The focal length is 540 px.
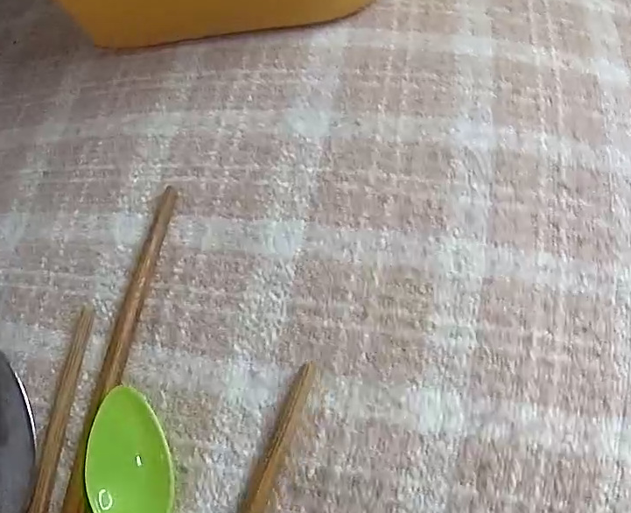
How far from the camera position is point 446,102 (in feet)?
0.519

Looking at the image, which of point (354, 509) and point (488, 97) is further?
point (488, 97)

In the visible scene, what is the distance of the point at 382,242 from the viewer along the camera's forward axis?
142 mm

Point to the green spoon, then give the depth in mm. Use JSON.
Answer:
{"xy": [128, 468], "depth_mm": 122}

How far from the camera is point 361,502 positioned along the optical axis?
115 millimetres

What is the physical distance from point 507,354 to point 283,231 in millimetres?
67

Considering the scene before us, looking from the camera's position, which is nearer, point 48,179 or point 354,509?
point 354,509

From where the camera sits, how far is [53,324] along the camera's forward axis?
0.148m

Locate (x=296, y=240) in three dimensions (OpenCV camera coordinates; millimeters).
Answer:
(-5, -4, 146)

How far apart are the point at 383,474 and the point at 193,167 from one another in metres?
0.104

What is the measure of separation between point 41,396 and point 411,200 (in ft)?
0.392

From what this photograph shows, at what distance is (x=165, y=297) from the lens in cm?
14.5

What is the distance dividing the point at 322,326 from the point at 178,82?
0.103m

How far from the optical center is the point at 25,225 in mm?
166

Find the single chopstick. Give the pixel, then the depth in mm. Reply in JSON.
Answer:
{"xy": [272, 459], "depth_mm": 122}

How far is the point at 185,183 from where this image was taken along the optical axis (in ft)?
0.526

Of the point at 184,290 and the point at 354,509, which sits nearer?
the point at 354,509

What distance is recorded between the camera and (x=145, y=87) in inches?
7.15

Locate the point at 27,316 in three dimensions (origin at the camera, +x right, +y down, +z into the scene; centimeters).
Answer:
(-9.0, 1.6, 15.1)
